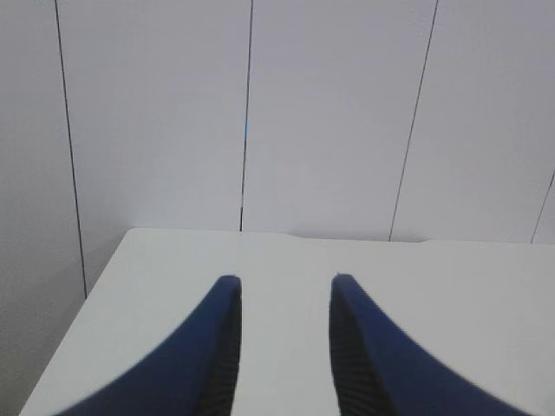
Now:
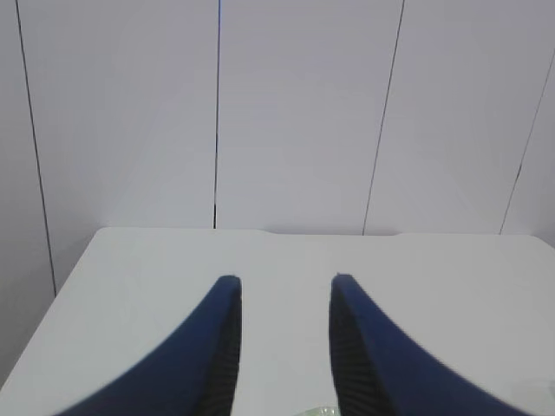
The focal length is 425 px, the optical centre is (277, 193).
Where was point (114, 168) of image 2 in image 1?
[144, 170]
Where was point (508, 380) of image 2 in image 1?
[541, 392]
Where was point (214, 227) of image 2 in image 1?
[240, 229]
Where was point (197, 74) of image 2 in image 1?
[227, 78]
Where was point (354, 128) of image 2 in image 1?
[382, 133]
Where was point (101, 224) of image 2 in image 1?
[131, 225]
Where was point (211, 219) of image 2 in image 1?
[237, 221]
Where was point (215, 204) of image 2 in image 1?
[242, 207]
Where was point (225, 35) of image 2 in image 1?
[256, 41]
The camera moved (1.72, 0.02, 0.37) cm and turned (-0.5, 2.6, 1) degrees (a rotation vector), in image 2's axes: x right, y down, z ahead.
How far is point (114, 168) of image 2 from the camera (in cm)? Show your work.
Match in image 1: (144, 170)
Lens distortion: small
With the camera's turn undone = (144, 170) rotated by (0.5, -2.6, -1) degrees = (122, 168)
Parallax in x = 122 − 114 = 8 px, too small to triangulate
Depth by eye ≈ 99.4 cm
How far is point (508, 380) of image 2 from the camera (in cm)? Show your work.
Match in image 1: (541, 392)
Lens distortion: small
With the camera's turn undone = (541, 392) rotated by (0.5, -2.6, -1) degrees = (517, 378)
Parallax in x = 517 − 508 = 9 px, too small to triangulate
Depth by eye ≈ 68.9 cm
